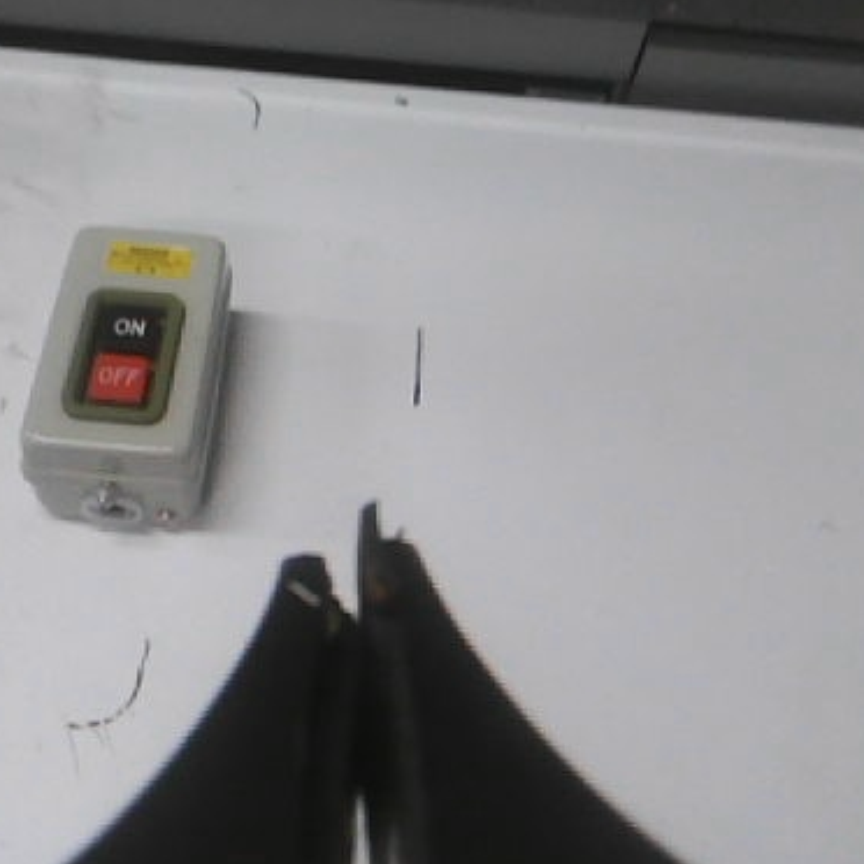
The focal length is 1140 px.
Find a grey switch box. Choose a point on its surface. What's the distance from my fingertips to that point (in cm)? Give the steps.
Where the fingertips would meet: at (361, 639), depth ~ 11.7 cm
Grey switch box: at (124, 398), depth ~ 36.3 cm
Ahead = object depth - fingertip depth = 36.3 - 11.7 = 24.6 cm
Right of the fingertips ~ -6.9 cm
Down from the fingertips ~ -0.9 cm
Straight-line distance = sqrt(ahead**2 + right**2 + down**2) = sqrt(24.6**2 + (-6.9)**2 + (-0.9)**2) = 25.6 cm
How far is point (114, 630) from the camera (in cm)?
37.0
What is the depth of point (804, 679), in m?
0.374
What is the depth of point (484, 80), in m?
0.548
